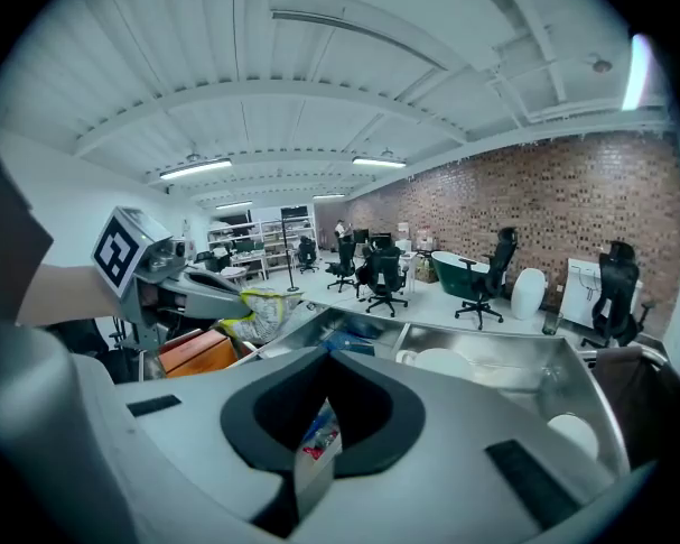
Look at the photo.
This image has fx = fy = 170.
Let me know the depth of the surface at column 229, row 304. Report lengths in millimetres. 164
The bag at pixel column 258, row 314 vs the orange box at pixel column 196, row 350: is the first one nearer the camera? Yes.
Give the depth of the surface at column 486, row 296 relative to the camera. Report lengths in millimetres. 1843
Work out how far the orange box at pixel column 196, row 350 is from the surface at column 347, row 303. Report lengths in millimetres. 2657
Using depth, how far is the surface at column 449, row 372 from the bag at pixel column 258, row 314? Report lengths in millimetres. 249
From this vantage point, how far off is the surface at column 449, row 372? Report lengths in millimetres. 182
